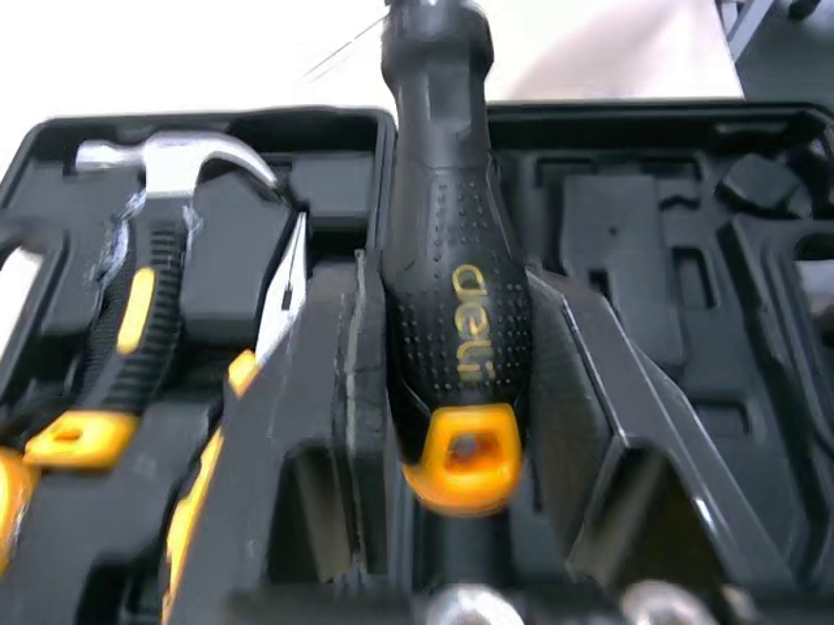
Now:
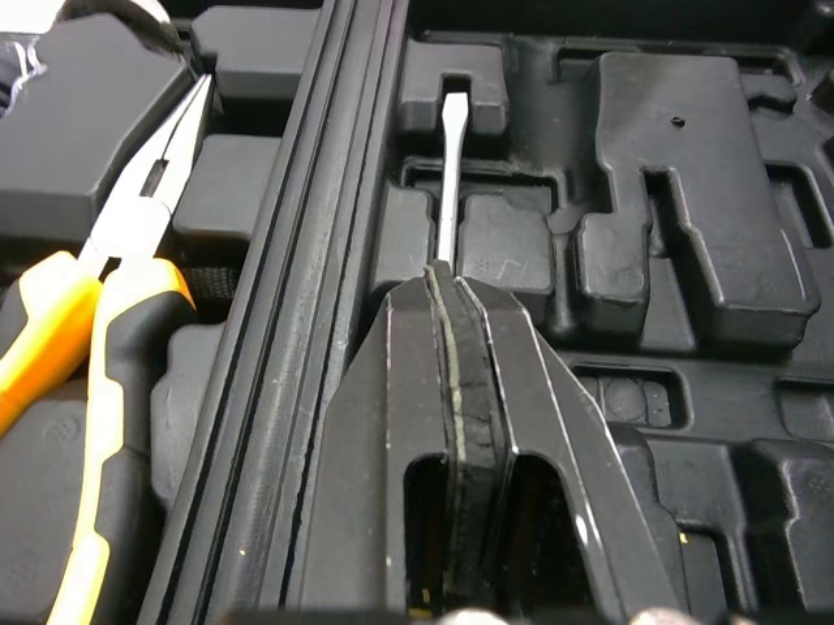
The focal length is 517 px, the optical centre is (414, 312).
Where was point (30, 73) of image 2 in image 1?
[196, 226]
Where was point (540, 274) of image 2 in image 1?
hidden
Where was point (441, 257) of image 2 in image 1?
hidden
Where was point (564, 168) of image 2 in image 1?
[542, 258]
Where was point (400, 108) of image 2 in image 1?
hidden
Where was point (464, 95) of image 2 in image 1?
hidden
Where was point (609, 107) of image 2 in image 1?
[568, 221]
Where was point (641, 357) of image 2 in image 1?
hidden
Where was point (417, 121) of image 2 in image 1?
hidden
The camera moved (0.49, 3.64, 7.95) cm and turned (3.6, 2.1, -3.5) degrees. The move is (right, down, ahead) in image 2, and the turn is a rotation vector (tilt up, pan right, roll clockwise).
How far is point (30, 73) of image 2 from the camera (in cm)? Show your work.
Same point in image 1: (196, 226)
Lens distortion: small
With the camera's turn undone = (196, 226) rotated by (-3.6, -2.1, 3.5) degrees = (180, 244)
Shift in y = 244 - 73 = 171 px
Pixels from centre = 244 - 312 = -68 px
Depth = (focal length × move down - pixels from centre × move ahead) / shift = (517 × 3.64 - (-68) × 7.95) / 171 = (1881.88 - (-540.6)) / 171 = 2422.48 / 171 = 14.2 cm
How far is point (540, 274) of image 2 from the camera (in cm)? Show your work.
Same point in image 1: hidden, so can't triangulate
Depth by eye ≈ 11.5 cm
